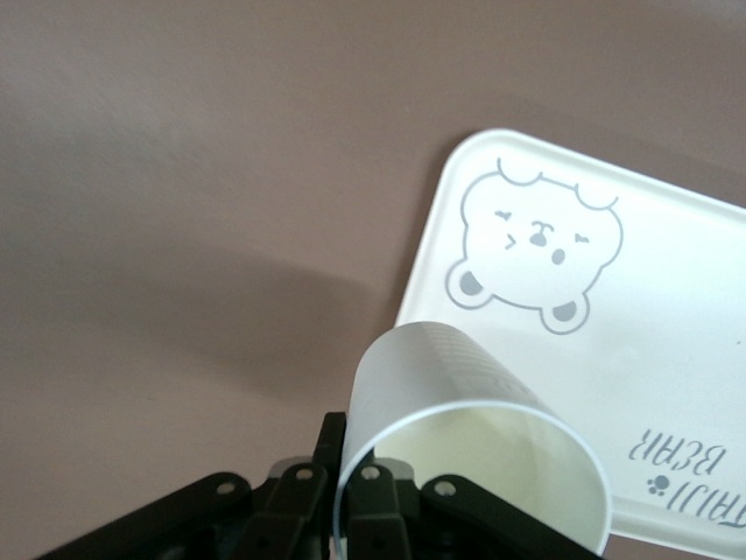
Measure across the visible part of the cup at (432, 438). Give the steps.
Physical span ≈ 6.9 cm
Edge pixels: (345, 441), (579, 435)
Span in pixels = √((579 − 345)² + (441 − 435)²) = 234 px
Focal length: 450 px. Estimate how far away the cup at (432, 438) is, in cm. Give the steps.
Distance from the camera = focal length × physical span / span in pixels = 450 × 6.9 / 234 = 13.3 cm
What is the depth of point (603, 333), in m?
0.283
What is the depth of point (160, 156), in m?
0.248
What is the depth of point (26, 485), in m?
0.274
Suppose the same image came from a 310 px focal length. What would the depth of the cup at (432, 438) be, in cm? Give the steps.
Distance from the camera = focal length × physical span / span in pixels = 310 × 6.9 / 234 = 9.1 cm
